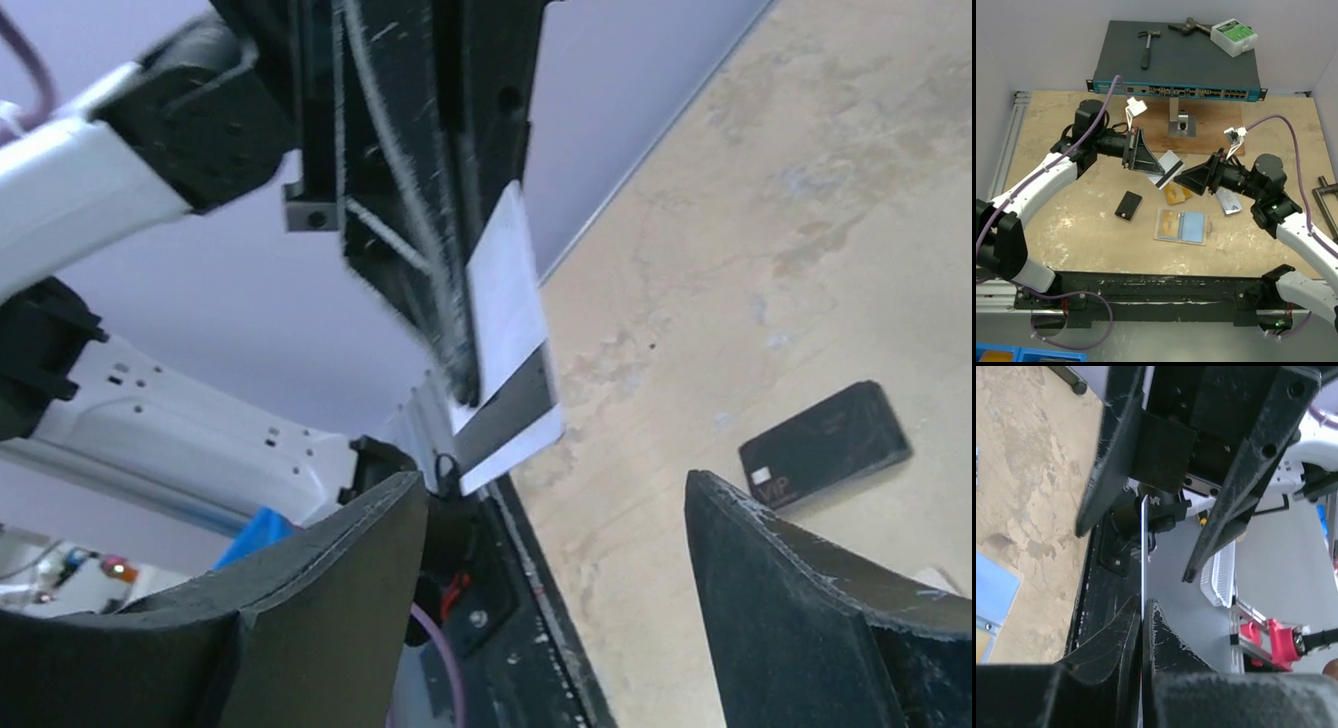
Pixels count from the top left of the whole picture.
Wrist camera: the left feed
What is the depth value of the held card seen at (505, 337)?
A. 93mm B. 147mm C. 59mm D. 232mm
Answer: B
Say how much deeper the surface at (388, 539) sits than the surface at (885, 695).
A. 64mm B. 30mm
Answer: A
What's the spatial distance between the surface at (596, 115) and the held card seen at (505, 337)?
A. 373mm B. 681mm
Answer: B
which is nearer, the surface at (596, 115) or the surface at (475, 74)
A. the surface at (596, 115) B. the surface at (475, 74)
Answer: B
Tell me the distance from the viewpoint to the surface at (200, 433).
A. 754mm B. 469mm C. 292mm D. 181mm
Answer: B
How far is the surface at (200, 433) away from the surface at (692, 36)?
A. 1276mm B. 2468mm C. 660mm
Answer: C
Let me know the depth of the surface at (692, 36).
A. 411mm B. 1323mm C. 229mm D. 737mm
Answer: D
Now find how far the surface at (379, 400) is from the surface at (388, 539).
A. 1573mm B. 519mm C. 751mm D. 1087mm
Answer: C
